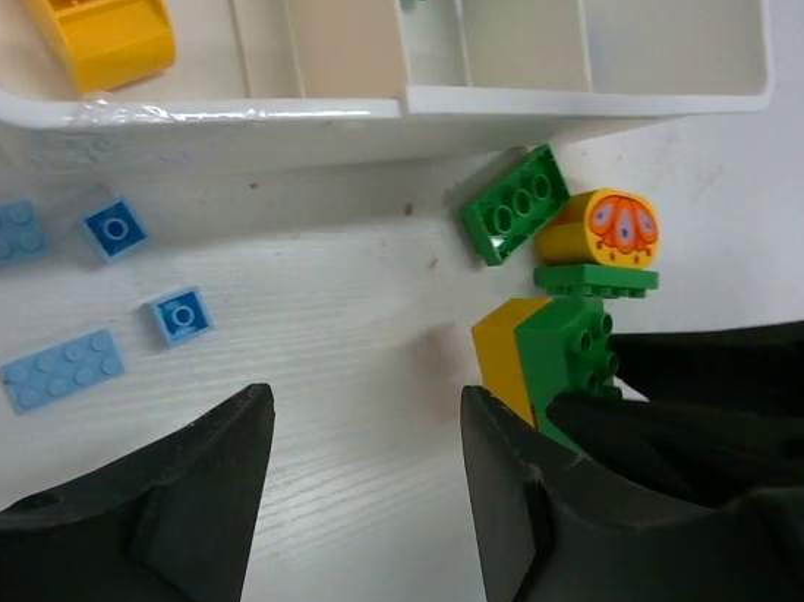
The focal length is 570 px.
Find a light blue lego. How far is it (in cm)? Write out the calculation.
Position in the image: (180, 312)
Edge pixels: (172, 294), (191, 339)
Size in pixels = √((191 - 172)² + (339 - 294)²) = 49 px
Actual size ≈ 1.6 cm
Distance from the camera = focal length × actual size / size in pixels = 570 × 1.6 / 49 = 18.6 cm
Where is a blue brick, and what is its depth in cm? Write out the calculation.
Position in the image: (40, 378)
Edge pixels: (52, 347), (70, 394)
Size in pixels = √((70 - 52)² + (394 - 347)²) = 50 px
Actual size ≈ 1.5 cm
Distance from the camera = focal length × actual size / size in pixels = 570 × 1.5 / 50 = 17.1 cm
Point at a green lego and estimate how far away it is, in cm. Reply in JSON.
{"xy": [526, 198], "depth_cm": 27.7}
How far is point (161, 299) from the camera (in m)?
0.182
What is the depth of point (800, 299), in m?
0.490
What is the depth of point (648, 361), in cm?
21.2
